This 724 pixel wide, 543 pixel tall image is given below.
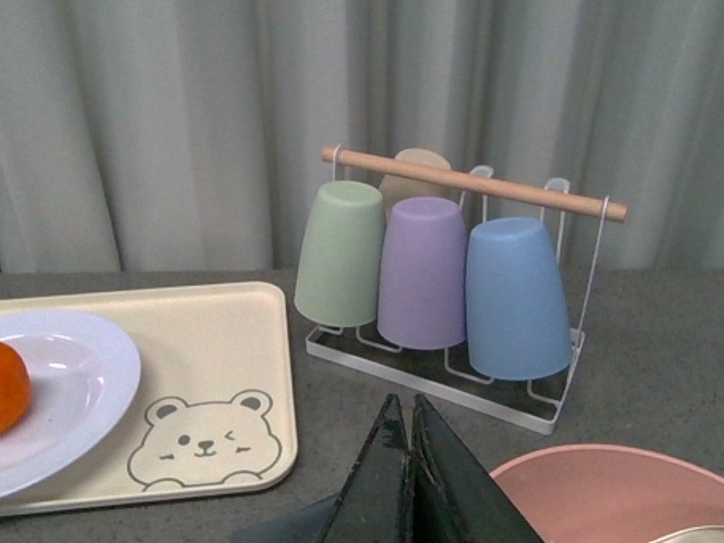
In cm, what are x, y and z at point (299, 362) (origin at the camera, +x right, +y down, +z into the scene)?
(-5.8, 8.4, 58.4)

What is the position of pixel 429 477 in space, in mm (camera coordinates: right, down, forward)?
(9, 26, 81)

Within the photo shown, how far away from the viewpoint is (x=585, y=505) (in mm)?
376

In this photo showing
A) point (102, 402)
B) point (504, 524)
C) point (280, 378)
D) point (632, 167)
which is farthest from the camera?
point (632, 167)

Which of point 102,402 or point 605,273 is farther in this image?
point 605,273

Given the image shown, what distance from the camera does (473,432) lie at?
20.10 inches

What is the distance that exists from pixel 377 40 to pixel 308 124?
109 mm

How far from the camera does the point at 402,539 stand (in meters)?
0.07

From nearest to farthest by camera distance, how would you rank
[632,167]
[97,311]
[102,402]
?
[102,402]
[97,311]
[632,167]

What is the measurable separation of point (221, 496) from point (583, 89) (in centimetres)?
52.8

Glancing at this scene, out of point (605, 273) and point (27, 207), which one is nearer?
point (27, 207)

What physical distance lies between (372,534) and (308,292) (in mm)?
468

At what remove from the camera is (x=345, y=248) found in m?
0.51

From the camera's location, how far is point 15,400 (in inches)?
19.03

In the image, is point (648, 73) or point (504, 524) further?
point (648, 73)

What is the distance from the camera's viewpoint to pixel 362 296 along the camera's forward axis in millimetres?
525

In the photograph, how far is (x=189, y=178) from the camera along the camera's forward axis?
65.8 centimetres

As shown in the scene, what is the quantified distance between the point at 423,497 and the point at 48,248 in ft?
2.35

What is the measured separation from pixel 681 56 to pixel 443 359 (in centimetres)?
38.2

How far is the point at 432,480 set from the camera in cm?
8.0

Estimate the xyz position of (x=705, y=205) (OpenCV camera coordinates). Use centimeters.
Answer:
(39.4, -7.6, 73.5)

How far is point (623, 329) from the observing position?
2.105ft

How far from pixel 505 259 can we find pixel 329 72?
0.29 m
